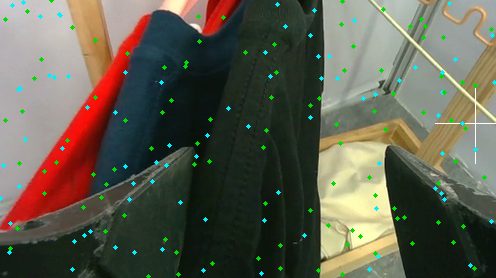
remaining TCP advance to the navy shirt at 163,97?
About 2.2 centimeters

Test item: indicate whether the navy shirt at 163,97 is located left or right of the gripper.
Left

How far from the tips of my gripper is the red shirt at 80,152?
About 8.2 centimeters

